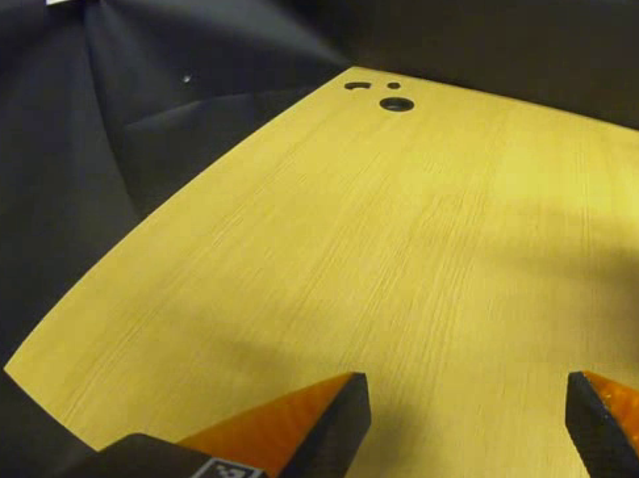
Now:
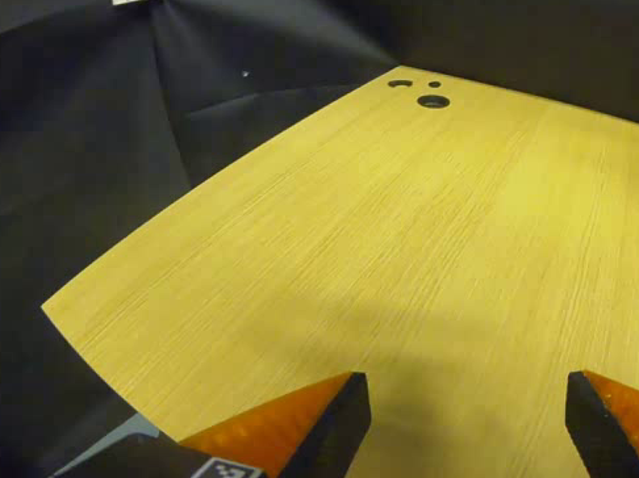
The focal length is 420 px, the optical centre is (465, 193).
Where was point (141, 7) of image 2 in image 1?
[76, 6]
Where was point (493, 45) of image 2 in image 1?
[459, 44]
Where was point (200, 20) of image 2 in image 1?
[139, 20]
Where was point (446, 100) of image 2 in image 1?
[409, 102]
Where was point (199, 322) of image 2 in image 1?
[193, 380]
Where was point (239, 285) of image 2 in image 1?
[230, 331]
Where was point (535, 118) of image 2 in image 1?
[505, 120]
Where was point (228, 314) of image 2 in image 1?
[225, 367]
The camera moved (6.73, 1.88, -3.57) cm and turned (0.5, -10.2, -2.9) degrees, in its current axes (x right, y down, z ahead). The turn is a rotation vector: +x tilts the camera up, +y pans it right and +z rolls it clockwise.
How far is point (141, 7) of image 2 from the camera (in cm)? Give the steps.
Match in image 1: (76, 6)
Lens distortion: too large to triangulate
Depth ≈ 48.1 cm
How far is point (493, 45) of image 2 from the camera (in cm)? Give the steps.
Match in image 1: (459, 44)
Lens distortion: too large to triangulate
Depth ≈ 65.1 cm
